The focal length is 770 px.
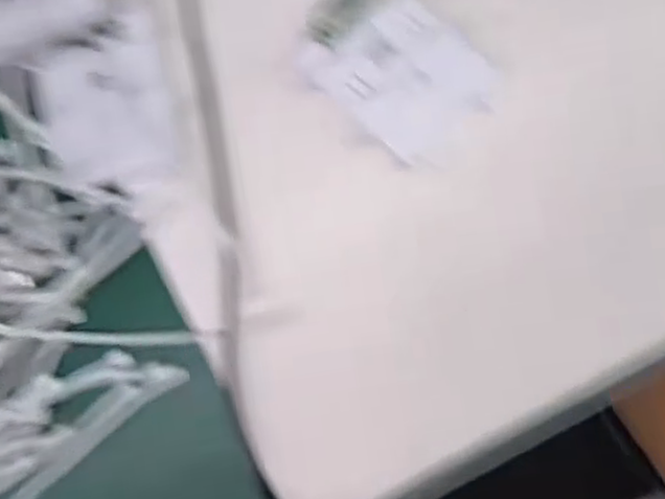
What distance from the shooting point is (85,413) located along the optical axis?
35.9cm

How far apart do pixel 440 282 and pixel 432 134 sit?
76 mm

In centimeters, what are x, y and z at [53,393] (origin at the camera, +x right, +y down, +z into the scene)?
(-12.9, 6.7, 36.5)

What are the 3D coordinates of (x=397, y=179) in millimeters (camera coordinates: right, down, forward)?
(32, -34, 379)

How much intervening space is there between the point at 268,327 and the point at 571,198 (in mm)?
158

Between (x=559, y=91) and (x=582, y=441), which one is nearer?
(x=559, y=91)

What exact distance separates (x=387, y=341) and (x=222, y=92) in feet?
0.470

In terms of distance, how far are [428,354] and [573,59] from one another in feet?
0.520

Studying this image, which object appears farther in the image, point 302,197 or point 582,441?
point 582,441

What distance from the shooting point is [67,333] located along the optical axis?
364 millimetres

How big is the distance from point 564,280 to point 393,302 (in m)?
0.084

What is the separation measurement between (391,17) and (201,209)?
0.123 m

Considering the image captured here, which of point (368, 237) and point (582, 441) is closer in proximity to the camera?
point (368, 237)

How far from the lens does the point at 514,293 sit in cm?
37.9

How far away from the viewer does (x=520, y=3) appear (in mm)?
358

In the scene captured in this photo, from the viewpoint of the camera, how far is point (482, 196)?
37.8 cm

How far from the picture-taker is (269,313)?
36.6 cm

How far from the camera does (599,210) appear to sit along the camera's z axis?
36.4cm

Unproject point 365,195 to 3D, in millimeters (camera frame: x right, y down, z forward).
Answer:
(16, -27, 378)

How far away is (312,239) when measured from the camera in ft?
1.224

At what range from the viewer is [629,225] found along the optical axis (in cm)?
35.9
